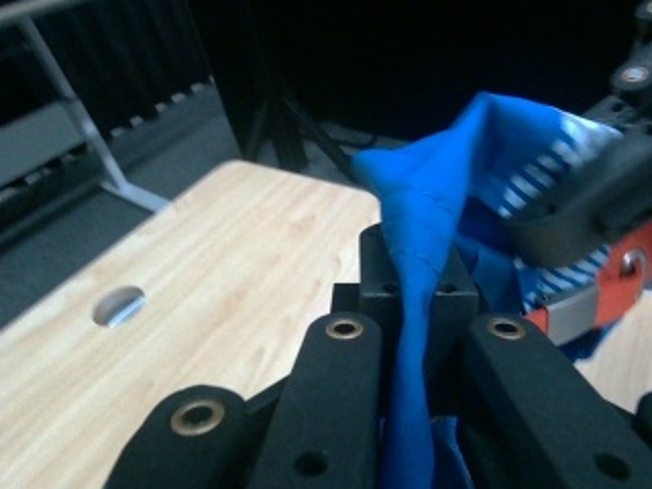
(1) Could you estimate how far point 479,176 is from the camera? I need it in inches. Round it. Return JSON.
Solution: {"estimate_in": 4}
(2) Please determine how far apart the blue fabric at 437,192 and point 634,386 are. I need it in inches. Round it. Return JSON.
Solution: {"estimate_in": 12}
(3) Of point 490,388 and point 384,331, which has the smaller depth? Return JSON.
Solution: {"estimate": "point 490,388"}
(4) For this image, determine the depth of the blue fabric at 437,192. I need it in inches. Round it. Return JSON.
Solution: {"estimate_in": 3}
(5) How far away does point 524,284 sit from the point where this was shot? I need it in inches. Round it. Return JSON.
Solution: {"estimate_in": 5}
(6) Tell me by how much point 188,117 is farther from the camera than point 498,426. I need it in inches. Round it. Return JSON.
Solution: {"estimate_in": 87}
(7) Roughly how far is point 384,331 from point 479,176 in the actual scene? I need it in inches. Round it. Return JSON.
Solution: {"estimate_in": 2}
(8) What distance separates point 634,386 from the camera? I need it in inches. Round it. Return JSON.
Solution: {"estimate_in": 11}
